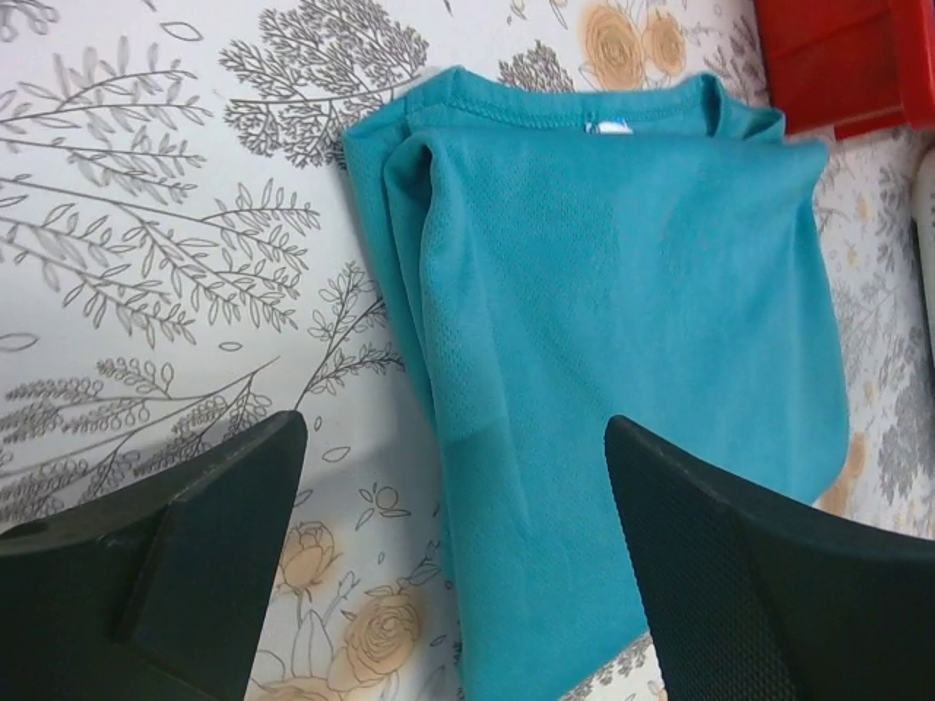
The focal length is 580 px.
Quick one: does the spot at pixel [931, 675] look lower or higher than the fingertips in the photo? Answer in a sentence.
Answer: In the photo, the spot at pixel [931, 675] appears lower than the fingertips.
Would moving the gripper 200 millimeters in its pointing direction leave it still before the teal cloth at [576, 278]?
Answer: no
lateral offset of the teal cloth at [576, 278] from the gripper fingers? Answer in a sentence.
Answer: It comes to 43 millimeters to the right.
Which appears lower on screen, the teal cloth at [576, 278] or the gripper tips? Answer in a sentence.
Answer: In the image, the gripper tips appear lower than the teal cloth at [576, 278].
